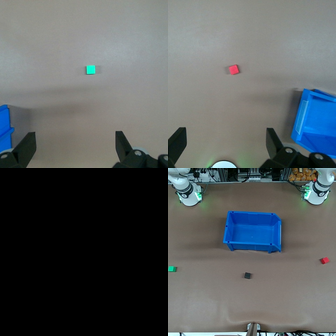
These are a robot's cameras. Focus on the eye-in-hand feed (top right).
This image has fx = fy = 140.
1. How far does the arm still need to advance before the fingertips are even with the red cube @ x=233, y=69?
Approx. 43.1 centimeters
